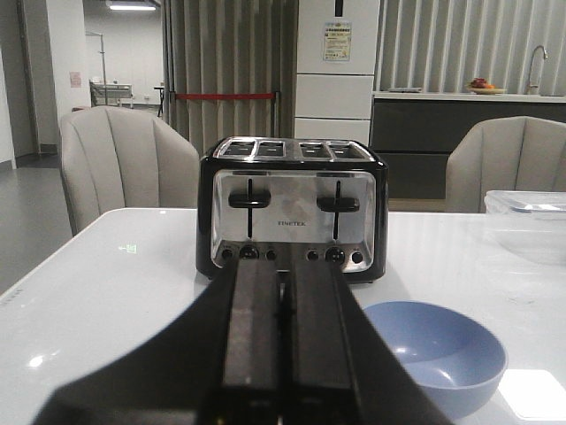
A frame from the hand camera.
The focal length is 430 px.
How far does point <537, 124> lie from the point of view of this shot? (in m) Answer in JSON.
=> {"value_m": 1.64}
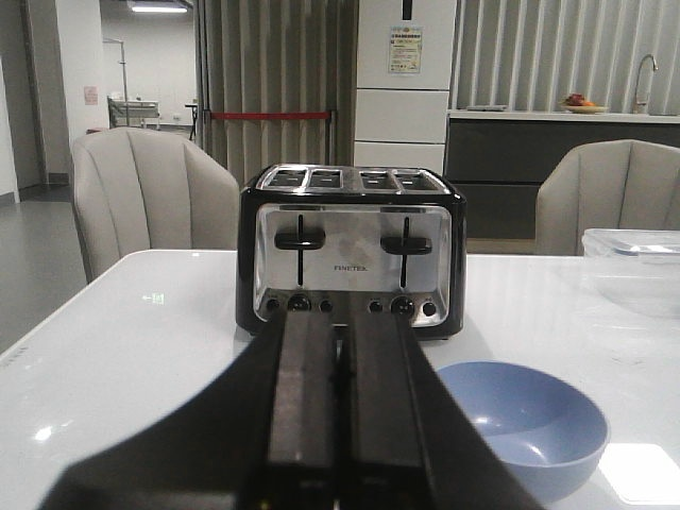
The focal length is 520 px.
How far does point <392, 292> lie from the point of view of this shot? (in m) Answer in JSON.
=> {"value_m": 0.59}
